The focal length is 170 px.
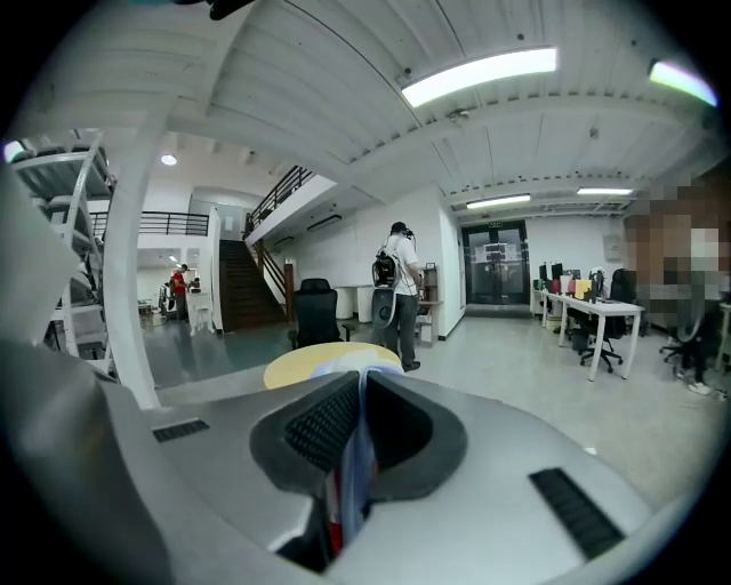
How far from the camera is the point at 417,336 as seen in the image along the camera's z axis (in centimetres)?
297.3

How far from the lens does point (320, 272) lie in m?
4.81

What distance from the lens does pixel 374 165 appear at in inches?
80.09

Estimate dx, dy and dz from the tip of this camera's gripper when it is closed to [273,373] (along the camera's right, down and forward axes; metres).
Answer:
(-0.383, 0.299, 0.525)

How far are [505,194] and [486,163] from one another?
3.098 feet

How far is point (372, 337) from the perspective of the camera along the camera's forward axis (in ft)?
9.32

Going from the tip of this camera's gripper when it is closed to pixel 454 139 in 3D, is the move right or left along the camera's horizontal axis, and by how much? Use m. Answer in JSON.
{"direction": "right", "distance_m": 1.137}

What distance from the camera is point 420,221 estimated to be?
295.0cm

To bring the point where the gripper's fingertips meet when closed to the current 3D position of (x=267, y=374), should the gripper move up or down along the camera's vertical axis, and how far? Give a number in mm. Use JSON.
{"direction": "down", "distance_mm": 299}

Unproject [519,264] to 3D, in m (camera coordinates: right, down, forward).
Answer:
(4.137, -0.676, 3.739)

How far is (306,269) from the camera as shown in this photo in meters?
5.22

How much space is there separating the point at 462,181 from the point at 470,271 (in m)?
2.76

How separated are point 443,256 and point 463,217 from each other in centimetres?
231.4

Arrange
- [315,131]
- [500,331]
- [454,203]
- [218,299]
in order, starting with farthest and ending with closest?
[454,203]
[500,331]
[218,299]
[315,131]

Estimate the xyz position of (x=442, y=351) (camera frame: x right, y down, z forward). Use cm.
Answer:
(114.4, 93.0, 237.8)

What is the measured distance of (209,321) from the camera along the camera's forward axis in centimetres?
270.1

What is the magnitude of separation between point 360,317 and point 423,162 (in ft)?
9.66

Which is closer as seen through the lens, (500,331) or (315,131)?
(315,131)

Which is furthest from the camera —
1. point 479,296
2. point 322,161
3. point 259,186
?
point 259,186

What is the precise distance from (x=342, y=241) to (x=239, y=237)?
559.0 cm

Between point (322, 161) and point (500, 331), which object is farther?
point (500, 331)

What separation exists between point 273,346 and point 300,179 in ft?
11.45

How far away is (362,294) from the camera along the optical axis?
3.34 m

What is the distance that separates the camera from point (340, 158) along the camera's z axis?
83.70 inches

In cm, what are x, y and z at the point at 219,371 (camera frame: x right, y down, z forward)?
(-141.7, 79.9, 127.4)

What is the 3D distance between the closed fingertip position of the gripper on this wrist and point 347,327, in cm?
168.8

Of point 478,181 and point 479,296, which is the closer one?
point 478,181
